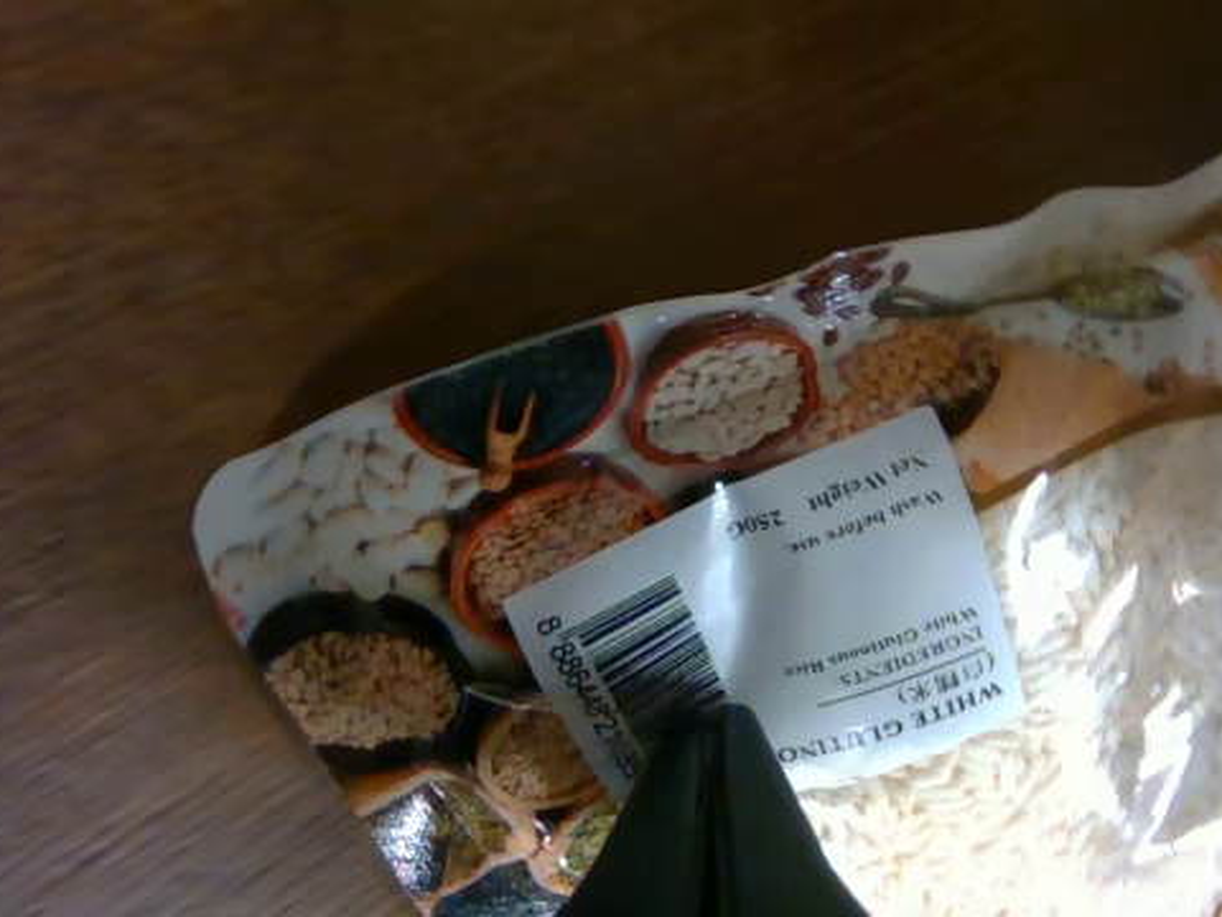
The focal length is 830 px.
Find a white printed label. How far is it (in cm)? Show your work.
Position in the image: (798, 602)
Endpoints: (566, 722), (986, 558)
Span in pixels = sqrt((986 - 566)^2 + (722 - 558)^2) = 451 px
Physical span ≈ 4.8 cm
Depth = focal length * physical span / span in pixels = 830 * 4.8 / 451 = 8.8 cm
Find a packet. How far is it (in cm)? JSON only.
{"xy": [1164, 352], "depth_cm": 9.4}
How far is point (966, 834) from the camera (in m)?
0.09
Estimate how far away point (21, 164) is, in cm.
7.2
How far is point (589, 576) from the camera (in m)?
0.09
